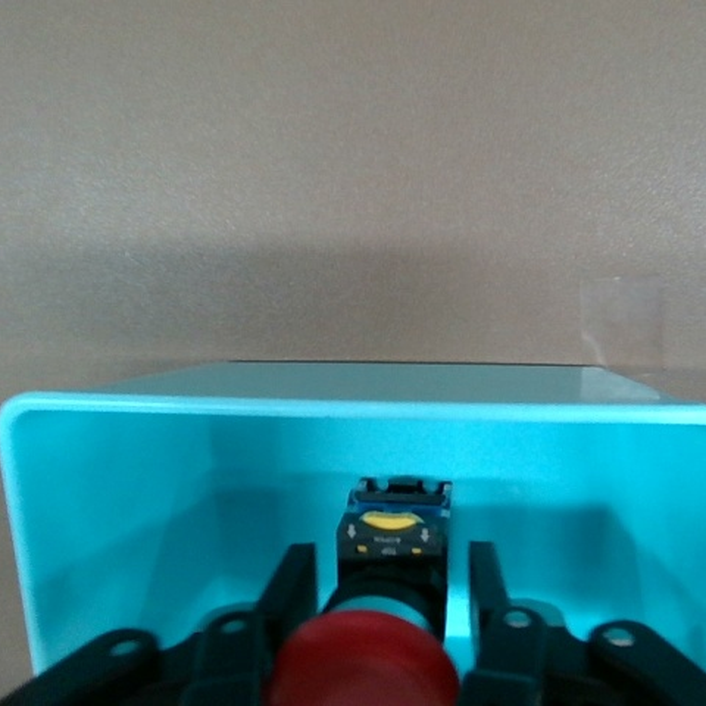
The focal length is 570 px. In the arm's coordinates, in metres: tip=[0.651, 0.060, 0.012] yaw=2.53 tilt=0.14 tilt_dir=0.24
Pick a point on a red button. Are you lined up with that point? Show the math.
Red button: pixel (365, 665)
Where the gripper would land: (405, 526)
Offset right in the image ≈ 0.004 m
Offset up in the image ≈ 0.015 m, ignoring height (the point only appears below the landing spot because of the viewpoint)
Image right, in the arm's axes = (cos(yaw), sin(yaw)) = (cos(2.53), sin(2.53)) = (-0.819, 0.574)
Image up, in the arm's axes = (-sin(yaw), cos(yaw)) = (-0.574, -0.819)
Move = offset right * image right + offset up * image up = 0.004 * (-0.819, 0.574) + 0.015 * (-0.574, -0.819) = (-0.012, -0.010) m
Goal = tip + move = (0.651, 0.060) + (-0.012, -0.010) = (0.639, 0.050) m
Distance to move = sqrt((-0.012)^2 + (-0.010)^2) = 0.016 m
Lined up (within 0.02 m)? 0.016 < 0.02, so yes
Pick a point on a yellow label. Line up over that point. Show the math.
Yellow label: pixel (386, 522)
Where the gripper would land: (405, 526)
Offset right in the image ≈ 0.002 m
Offset up in the image ≈ 0.022 m
Image right, in the arm's axes = (cos(yaw), sin(yaw)) = (cos(2.53), sin(2.53)) = (-0.819, 0.574)
Image up, in the arm's axes = (-sin(yaw), cos(yaw)) = (-0.574, -0.819)
Move = offset right * image right + offset up * image up = 0.002 * (-0.819, 0.574) + 0.022 * (-0.574, -0.819) = (-0.014, -0.017) m
Goal = tip + move = (0.651, 0.060) + (-0.014, -0.017) = (0.637, 0.043) m
Distance to move = sqrt((-0.014)^2 + (-0.017)^2) = 0.022 m
Already lined up (within 0.02 m)? 0.022 >= 0.02, so no
